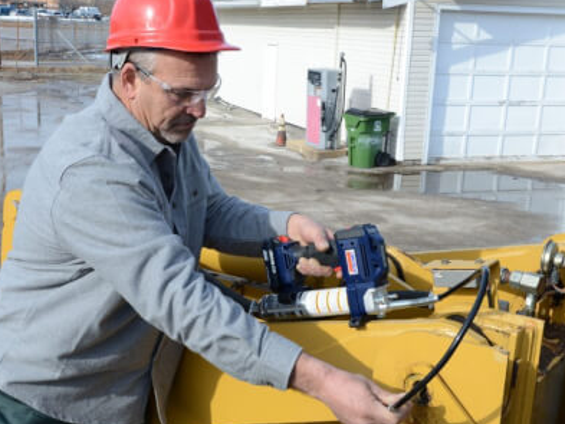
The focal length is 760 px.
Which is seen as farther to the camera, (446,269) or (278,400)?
(446,269)

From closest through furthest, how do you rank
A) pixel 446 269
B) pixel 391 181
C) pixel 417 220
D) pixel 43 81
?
pixel 446 269 < pixel 417 220 < pixel 391 181 < pixel 43 81

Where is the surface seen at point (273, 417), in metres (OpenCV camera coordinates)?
(-0.03, 0.62, 2.25)

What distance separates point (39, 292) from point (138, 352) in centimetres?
34

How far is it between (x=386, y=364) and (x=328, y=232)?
73cm

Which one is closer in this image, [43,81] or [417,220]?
[417,220]

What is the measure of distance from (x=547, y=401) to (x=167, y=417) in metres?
1.18

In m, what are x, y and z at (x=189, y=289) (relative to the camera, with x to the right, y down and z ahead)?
(-0.23, 0.19, 1.89)

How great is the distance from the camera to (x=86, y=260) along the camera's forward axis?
1.96m

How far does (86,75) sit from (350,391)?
32.4 m

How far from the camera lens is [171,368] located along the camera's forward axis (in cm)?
233

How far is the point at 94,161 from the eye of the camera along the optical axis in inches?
77.1

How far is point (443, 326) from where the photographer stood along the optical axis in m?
2.02

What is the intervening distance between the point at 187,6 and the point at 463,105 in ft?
44.6

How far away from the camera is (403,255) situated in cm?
304

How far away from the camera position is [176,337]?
6.30 feet

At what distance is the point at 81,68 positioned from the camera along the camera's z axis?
3432 centimetres

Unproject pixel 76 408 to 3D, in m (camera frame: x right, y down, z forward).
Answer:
(-0.61, 0.59, 2.22)

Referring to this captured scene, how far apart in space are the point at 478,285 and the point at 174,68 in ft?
4.87

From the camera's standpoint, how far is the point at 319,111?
52.7 feet

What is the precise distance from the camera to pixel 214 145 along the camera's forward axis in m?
16.7

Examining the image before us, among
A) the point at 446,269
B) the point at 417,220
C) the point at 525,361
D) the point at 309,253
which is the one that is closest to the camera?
the point at 525,361

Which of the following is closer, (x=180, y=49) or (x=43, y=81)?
(x=180, y=49)
